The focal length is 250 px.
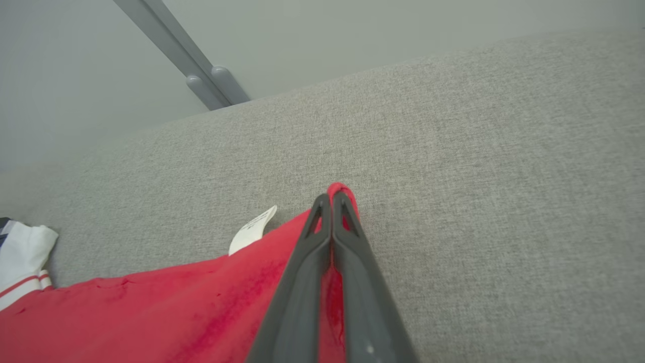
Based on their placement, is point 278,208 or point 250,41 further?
point 250,41

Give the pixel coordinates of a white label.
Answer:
[251,229]

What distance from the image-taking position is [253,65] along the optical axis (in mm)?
541

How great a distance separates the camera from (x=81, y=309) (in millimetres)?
166

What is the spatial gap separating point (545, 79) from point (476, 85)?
0.047 meters

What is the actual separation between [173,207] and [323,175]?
0.410 feet

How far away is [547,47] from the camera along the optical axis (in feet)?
0.632

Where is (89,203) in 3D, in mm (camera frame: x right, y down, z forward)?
(-223, 22, 231)

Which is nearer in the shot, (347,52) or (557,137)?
(557,137)

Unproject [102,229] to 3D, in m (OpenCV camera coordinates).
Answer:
(-0.189, 0.042, 0.207)

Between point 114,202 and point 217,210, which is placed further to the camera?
point 114,202

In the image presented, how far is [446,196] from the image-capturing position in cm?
14.7

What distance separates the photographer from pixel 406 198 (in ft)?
0.501

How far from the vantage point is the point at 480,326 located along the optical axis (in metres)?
0.114

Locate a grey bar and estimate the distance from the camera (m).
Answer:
[177, 51], 0.502 m

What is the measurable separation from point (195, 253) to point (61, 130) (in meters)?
0.882

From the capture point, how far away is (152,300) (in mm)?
158

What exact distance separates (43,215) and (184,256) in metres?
0.207

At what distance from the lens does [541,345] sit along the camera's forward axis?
0.344 feet
